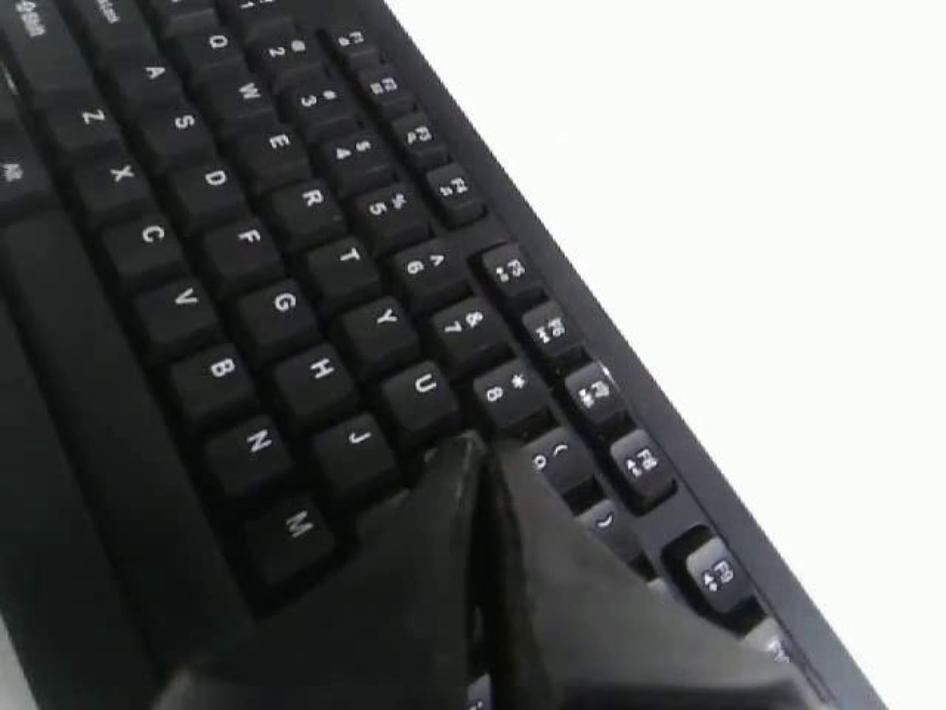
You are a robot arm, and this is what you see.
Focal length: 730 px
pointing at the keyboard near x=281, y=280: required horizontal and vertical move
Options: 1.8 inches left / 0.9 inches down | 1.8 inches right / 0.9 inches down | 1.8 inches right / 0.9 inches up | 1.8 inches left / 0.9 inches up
1.8 inches left / 0.9 inches up
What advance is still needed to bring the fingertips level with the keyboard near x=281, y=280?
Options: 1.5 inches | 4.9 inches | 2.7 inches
2.7 inches
